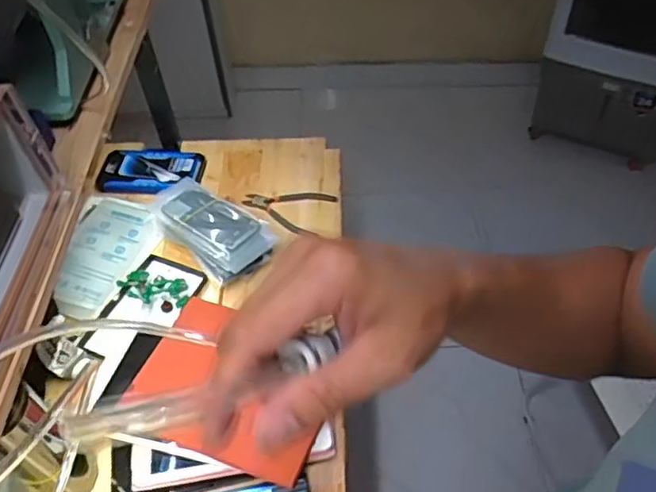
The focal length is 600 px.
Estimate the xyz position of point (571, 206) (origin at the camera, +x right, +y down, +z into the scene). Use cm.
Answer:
(75.4, -12.2, 182.9)

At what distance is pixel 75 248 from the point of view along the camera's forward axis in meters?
0.96

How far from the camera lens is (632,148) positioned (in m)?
1.71

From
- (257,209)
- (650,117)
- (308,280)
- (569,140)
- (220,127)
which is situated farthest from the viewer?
(220,127)

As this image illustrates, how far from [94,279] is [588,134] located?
1407 millimetres

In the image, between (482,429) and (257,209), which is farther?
(482,429)

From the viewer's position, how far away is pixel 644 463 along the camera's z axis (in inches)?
10.84

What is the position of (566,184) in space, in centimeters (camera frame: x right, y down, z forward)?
(73.4, -18.9, 181.7)

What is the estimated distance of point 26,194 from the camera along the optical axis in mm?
568

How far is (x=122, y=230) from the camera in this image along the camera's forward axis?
965 mm

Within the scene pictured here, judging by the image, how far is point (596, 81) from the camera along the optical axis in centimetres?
150.5

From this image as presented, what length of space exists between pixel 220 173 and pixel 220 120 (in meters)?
1.06

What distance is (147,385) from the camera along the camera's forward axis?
2.567 ft

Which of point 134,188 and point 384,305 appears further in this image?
point 134,188

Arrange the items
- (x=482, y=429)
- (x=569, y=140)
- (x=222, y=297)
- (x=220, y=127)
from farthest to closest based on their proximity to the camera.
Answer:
(x=220, y=127) → (x=569, y=140) → (x=482, y=429) → (x=222, y=297)

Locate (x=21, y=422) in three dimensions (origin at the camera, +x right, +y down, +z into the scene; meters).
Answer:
(-0.307, 0.177, 0.622)

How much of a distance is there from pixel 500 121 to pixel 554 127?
0.16 meters

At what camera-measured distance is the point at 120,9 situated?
0.81m

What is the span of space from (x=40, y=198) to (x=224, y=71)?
1484 millimetres

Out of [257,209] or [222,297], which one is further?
[257,209]

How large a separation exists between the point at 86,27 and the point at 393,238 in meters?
1.31

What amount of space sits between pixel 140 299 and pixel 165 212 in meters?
0.14

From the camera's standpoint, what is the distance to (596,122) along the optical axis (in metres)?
1.65
